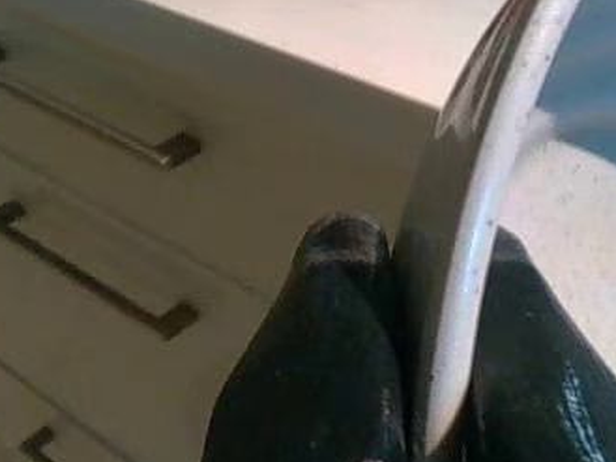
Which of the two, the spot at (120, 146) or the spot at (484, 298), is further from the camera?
the spot at (120, 146)
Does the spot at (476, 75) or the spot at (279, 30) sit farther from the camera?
the spot at (279, 30)
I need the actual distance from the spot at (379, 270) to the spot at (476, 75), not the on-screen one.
2.2 cm
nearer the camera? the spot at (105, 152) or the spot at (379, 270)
the spot at (379, 270)
